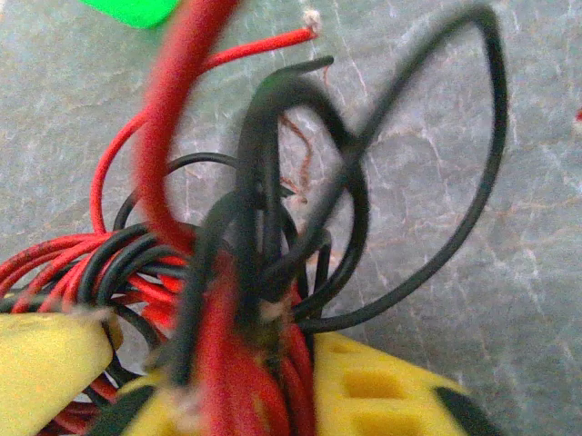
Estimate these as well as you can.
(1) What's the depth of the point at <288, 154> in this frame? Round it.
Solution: around 6 inches
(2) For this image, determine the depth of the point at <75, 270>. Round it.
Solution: around 4 inches
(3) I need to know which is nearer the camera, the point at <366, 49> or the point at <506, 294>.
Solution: the point at <506, 294>
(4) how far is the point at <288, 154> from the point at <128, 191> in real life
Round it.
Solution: around 5 inches
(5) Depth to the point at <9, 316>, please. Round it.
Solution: around 4 inches
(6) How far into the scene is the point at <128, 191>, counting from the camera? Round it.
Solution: around 8 inches
